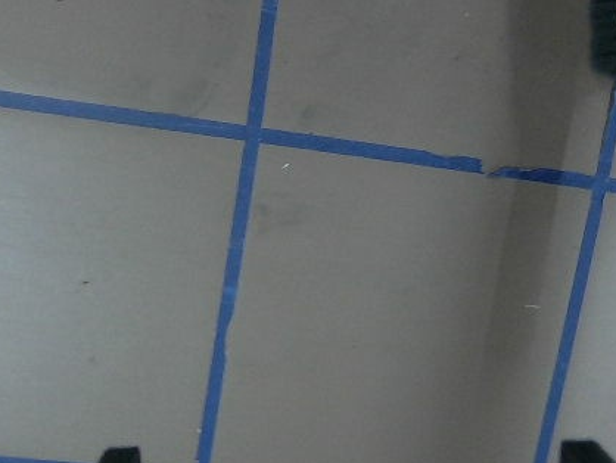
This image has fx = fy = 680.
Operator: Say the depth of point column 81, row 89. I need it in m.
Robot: Approx. 0.419 m.
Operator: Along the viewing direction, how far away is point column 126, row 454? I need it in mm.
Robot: Approx. 140 mm.
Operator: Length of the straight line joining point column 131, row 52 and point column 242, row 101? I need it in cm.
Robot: Approx. 7.4 cm.
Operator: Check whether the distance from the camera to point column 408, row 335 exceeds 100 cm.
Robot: No.
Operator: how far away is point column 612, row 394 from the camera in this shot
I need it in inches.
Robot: Approx. 19.5 in.
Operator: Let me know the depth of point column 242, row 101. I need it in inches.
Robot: Approx. 16.9 in.
